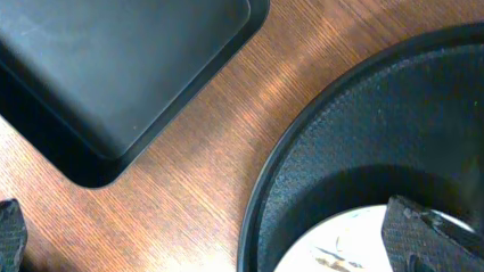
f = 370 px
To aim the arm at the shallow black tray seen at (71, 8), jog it 10.4 centimetres left and 0.2 centimetres up.
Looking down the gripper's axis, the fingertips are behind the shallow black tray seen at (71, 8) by 20.9 centimetres.
